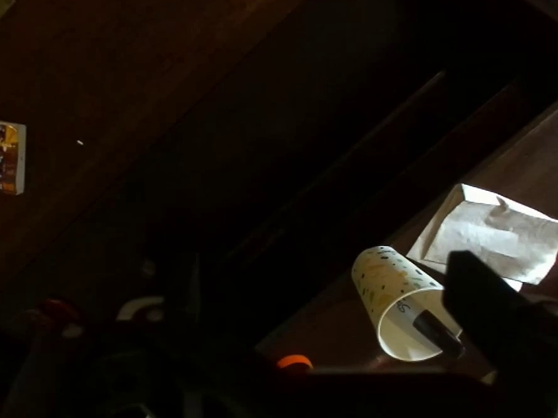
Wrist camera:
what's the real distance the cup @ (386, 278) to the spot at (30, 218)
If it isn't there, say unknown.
55.0 cm.

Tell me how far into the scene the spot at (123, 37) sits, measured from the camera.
63.3 cm.

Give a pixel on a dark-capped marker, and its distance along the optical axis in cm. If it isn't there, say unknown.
(437, 333), 45.1 cm

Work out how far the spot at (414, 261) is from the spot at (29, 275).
60.0 cm.

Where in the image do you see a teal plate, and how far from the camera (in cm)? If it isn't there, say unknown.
unknown

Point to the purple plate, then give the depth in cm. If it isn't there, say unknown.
unknown

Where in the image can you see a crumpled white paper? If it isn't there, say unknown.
(501, 236)

